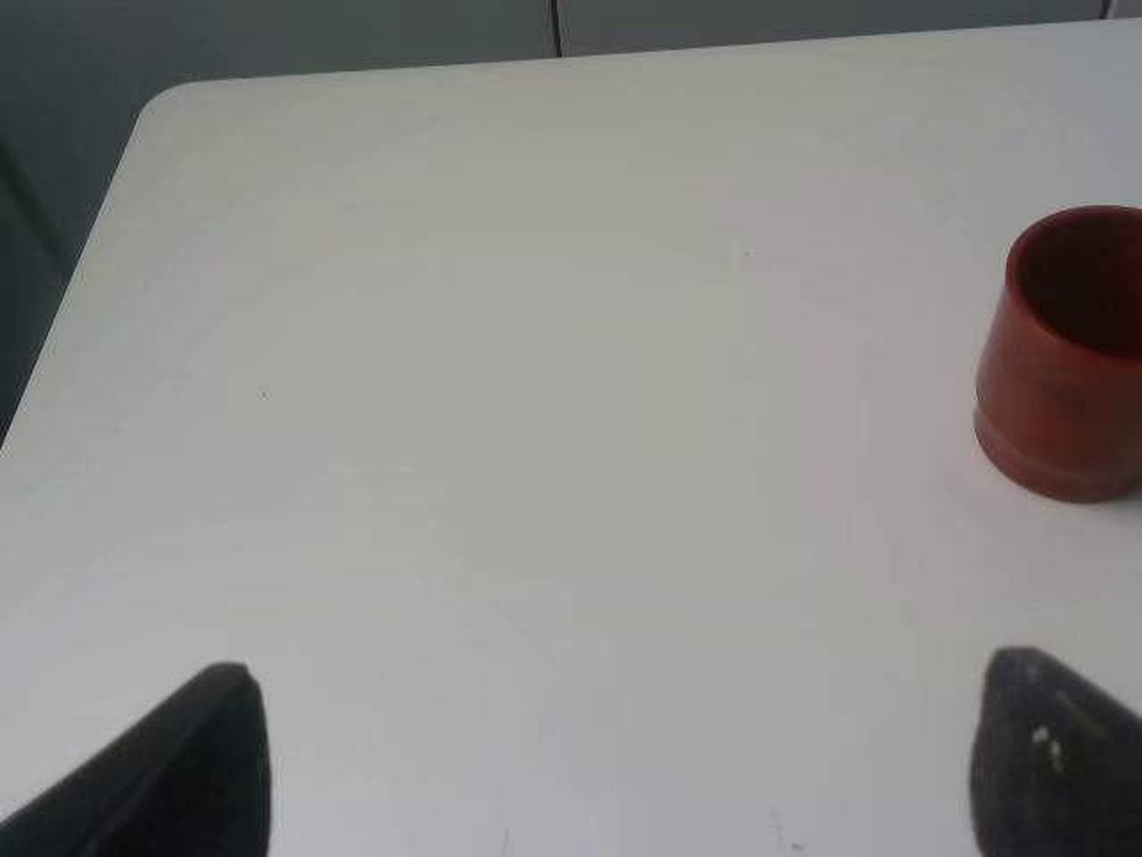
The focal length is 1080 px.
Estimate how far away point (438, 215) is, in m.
0.580
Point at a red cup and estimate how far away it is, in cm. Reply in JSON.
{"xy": [1069, 354], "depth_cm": 37.5}
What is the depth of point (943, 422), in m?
0.465
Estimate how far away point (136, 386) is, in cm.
51.8
